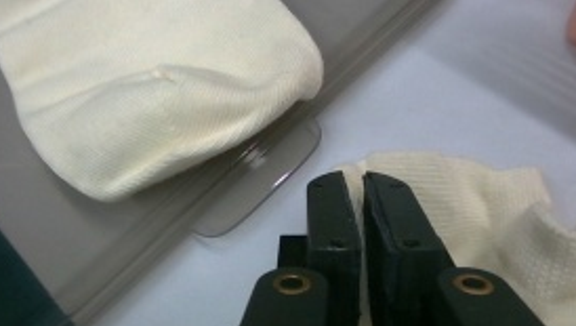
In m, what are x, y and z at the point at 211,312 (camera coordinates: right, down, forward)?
(-0.018, 0.035, 0.108)

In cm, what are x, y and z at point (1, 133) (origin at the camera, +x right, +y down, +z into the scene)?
(-8.7, -0.9, 14.3)

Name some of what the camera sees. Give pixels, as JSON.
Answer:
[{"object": "cream sock", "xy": [154, 64]}]

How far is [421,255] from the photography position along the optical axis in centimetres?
7.0

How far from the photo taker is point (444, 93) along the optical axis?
0.130m

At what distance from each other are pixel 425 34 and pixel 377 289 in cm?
9.3

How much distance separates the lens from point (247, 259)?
11.4 centimetres

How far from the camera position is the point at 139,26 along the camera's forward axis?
144 mm

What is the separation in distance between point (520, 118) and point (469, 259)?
0.177 feet

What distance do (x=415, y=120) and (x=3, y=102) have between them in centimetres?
12.8

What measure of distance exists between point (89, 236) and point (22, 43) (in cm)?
6.9

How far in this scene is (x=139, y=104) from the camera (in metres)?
0.112

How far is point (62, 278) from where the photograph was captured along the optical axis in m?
0.117

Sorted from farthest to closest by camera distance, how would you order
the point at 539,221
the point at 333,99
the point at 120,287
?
1. the point at 333,99
2. the point at 120,287
3. the point at 539,221

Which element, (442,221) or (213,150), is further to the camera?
(213,150)

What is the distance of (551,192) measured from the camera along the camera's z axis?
0.111m

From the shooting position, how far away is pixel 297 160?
12.6 cm

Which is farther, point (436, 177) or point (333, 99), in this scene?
point (333, 99)
